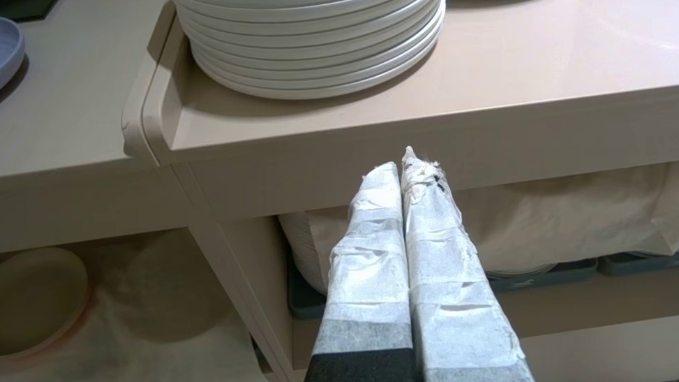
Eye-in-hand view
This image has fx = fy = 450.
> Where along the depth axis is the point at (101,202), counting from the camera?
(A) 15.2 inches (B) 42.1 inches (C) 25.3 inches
A
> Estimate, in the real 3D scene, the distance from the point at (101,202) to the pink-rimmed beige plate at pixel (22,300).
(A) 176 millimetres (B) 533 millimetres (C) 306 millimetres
B
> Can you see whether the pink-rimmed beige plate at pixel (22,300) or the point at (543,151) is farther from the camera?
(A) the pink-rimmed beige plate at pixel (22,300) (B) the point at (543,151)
A
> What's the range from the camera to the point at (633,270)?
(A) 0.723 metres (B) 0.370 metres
A
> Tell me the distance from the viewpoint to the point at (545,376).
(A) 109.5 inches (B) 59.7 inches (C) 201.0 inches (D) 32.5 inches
D
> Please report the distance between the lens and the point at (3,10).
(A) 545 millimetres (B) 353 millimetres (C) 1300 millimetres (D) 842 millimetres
A
